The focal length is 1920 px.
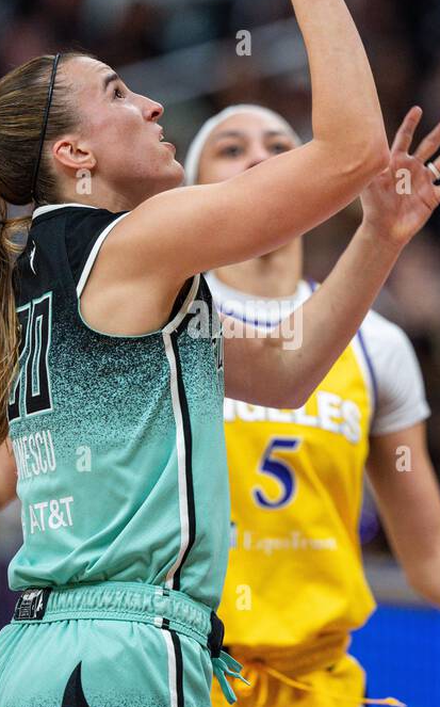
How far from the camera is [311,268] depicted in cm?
873

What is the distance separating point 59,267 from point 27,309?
4.6 inches

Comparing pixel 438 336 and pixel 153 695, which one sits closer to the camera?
pixel 153 695

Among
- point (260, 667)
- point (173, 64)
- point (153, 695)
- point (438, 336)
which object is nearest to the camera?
point (153, 695)

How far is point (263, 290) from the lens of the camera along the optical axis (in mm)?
4723

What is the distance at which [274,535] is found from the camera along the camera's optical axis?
435cm

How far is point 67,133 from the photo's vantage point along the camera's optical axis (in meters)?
3.45

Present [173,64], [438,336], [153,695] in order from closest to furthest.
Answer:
1. [153,695]
2. [438,336]
3. [173,64]

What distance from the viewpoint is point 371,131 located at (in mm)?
3157

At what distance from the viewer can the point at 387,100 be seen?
949 cm

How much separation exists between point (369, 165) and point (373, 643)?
4000 millimetres

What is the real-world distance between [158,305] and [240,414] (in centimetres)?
126

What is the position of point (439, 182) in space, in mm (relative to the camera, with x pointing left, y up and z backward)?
(-999, 776, -8761)

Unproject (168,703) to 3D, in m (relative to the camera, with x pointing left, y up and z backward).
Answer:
(0.08, -0.57, -3.12)

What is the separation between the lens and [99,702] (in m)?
3.09

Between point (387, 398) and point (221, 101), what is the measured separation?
5.81 m

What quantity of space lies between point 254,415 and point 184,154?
629 cm

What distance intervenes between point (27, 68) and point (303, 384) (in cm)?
79

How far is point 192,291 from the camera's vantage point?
10.7ft

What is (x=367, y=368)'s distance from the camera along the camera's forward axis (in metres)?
4.54

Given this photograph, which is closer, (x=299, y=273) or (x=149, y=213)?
(x=149, y=213)

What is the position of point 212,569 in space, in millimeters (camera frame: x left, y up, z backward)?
(13, -367, -3267)
